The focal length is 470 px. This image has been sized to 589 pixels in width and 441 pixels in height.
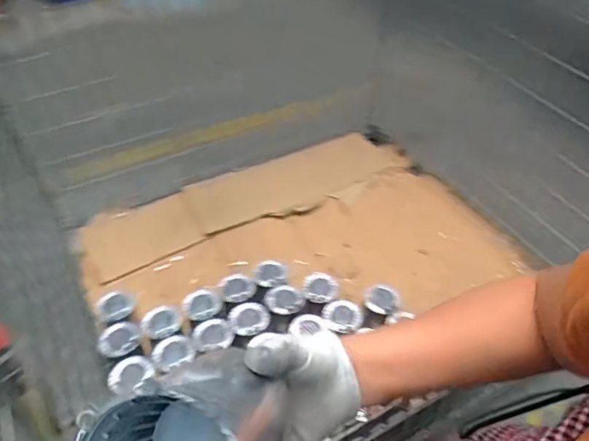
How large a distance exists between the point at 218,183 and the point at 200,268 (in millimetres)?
469

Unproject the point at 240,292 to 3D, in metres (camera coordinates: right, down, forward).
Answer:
(-0.134, 0.179, 1.154)

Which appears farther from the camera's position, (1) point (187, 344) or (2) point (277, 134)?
(2) point (277, 134)

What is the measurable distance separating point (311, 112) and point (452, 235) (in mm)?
910

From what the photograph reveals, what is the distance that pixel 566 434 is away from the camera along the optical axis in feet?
1.066

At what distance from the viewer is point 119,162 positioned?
1488 mm

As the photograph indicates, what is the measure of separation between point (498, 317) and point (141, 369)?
846 millimetres

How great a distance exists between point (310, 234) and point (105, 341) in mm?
629

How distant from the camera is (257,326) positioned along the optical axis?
108.9 centimetres

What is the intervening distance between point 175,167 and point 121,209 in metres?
0.235

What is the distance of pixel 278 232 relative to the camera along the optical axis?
1.388m

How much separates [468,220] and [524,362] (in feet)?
3.608

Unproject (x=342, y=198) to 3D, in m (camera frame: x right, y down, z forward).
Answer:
(0.159, -0.074, 1.559)

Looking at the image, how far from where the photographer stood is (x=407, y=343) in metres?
0.388

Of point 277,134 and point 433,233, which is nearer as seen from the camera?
point 433,233

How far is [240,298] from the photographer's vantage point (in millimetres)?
1152

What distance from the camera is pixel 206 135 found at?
5.487 ft

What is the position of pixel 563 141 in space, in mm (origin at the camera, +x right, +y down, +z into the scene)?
(694, -204, 1204)

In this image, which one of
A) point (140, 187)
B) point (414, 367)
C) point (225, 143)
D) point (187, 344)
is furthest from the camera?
point (225, 143)

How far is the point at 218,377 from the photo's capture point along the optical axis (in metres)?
0.268

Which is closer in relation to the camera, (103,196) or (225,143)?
(103,196)

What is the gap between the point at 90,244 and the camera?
147.2cm

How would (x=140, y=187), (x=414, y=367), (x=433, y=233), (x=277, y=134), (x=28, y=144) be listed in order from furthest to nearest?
1. (x=277, y=134)
2. (x=140, y=187)
3. (x=433, y=233)
4. (x=28, y=144)
5. (x=414, y=367)
